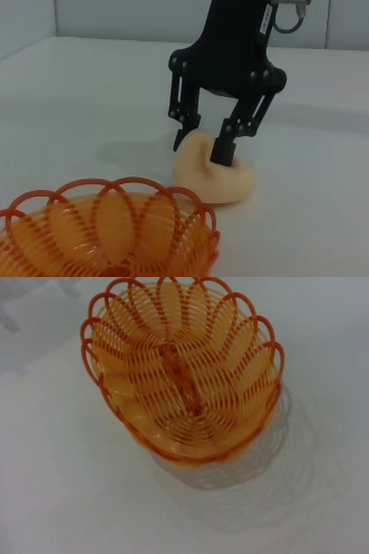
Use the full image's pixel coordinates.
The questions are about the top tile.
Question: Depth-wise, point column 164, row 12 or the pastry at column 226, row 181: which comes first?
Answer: pastry at column 226, row 181

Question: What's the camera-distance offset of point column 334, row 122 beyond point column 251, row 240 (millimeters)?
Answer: 210

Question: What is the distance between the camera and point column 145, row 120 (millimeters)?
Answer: 669

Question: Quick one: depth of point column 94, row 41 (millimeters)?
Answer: 957

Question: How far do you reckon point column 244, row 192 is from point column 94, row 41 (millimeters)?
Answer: 512

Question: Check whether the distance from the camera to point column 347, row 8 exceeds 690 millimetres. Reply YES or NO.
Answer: YES

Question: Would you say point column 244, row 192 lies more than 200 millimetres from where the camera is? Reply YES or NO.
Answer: YES

